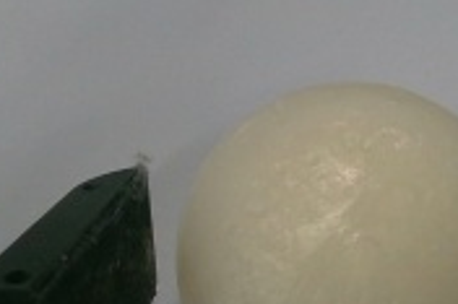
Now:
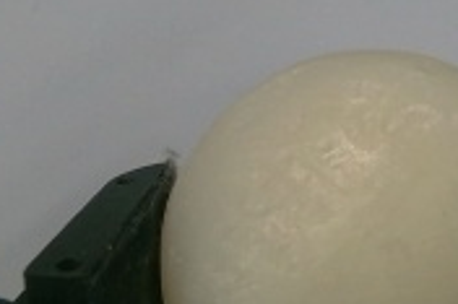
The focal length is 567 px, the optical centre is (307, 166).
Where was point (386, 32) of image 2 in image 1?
[141, 70]
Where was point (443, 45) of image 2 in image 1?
[218, 82]
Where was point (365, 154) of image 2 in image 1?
moved
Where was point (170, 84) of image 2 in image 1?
out of view
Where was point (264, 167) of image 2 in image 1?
moved
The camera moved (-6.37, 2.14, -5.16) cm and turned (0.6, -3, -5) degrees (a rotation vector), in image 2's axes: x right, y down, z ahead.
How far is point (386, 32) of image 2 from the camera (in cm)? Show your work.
Same point in image 1: (141, 70)
Lens distortion: small
With the camera's turn undone = (141, 70) rotated by (-0.6, 3, 5) degrees = (182, 65)
Disparity in x = 182 - 386 = -204 px
Pixels from centre = 182 - 307 = -125 px
Depth = (focal length * move right - pixels from centre * move ahead) / disparity = (567 * (-6.37) - (-125) * (-5.16)) / (-204) = (-3611.79 - 645) / (-204) = -4256.79 / (-204) = 20.9 cm
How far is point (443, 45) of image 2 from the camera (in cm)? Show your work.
Same point in image 1: (218, 82)
Lens distortion: small
With the camera's turn undone = (218, 82) rotated by (-0.6, 3, 5) degrees = (256, 82)
Disparity in x = 256 - 443 = -187 px
Pixels from centre = 256 - 307 = -51 px
Depth = (focal length * move right - pixels from centre * move ahead) / disparity = (567 * (-6.37) - (-51) * (-5.16)) / (-187) = (-3611.79 - 263.16) / (-187) = -3874.95 / (-187) = 20.7 cm
